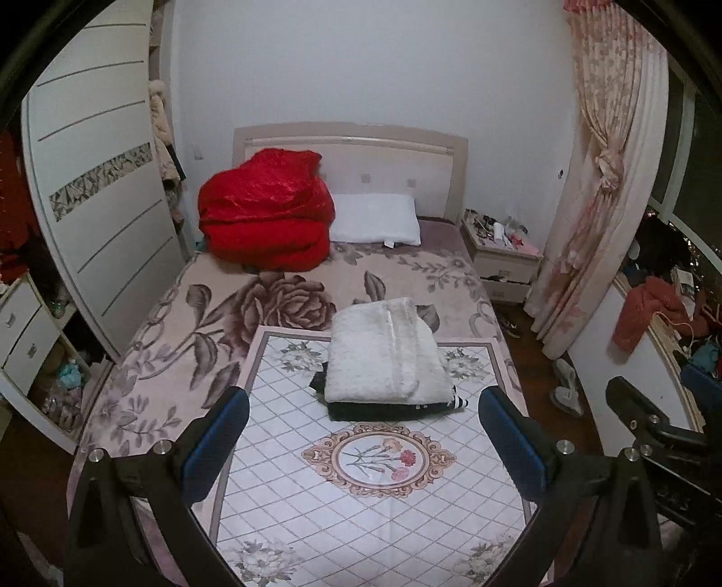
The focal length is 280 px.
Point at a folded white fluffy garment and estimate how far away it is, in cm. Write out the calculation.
Location: (387, 352)
Edges: (328, 349), (440, 351)
Apparent span = sqrt((440 - 328)**2 + (351 - 349)**2) = 112 px
Physical span ~ 28.8 cm
Depth = focal length * physical span / apparent span = 280 * 28.8 / 112 = 72.0 cm
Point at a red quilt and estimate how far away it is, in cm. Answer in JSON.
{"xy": [266, 211], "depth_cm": 100.8}
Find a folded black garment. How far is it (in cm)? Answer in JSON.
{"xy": [387, 410], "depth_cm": 68.6}
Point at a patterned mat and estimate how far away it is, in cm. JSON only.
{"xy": [315, 496], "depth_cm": 52.0}
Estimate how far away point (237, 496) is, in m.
0.49
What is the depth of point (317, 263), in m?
1.17
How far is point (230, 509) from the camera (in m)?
0.46
